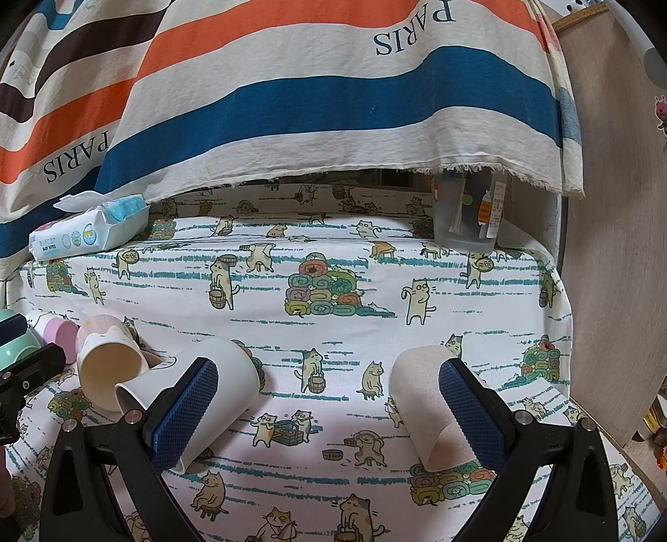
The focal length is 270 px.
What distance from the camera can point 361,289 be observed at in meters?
0.259

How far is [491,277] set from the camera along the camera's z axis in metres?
0.265

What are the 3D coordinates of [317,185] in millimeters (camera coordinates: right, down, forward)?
(-23, -128, 388)

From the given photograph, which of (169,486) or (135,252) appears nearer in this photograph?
(169,486)

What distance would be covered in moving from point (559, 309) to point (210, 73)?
1.694 feet

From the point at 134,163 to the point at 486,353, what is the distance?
0.528m

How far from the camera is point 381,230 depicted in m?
0.336

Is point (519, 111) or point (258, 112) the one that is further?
point (258, 112)

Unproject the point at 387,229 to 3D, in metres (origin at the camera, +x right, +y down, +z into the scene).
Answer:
(0.069, -0.054, 0.340)

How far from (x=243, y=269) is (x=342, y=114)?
191 mm

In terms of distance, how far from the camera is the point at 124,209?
274 millimetres

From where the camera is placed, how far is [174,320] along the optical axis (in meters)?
0.258

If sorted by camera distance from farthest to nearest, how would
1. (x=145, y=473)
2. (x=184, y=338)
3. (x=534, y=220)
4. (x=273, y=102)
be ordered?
1. (x=534, y=220)
2. (x=184, y=338)
3. (x=273, y=102)
4. (x=145, y=473)

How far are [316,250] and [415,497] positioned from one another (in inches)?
9.03

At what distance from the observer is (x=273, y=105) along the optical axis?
238 mm

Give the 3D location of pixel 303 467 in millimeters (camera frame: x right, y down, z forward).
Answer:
(-23, 153, 168)

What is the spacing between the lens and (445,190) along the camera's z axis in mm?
251

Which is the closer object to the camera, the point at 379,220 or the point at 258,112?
the point at 258,112

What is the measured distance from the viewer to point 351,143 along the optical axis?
0.265 metres

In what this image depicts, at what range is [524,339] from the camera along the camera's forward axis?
27.4cm

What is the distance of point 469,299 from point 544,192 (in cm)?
20.0

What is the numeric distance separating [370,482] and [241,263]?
223 millimetres

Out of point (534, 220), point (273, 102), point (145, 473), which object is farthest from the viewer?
point (534, 220)
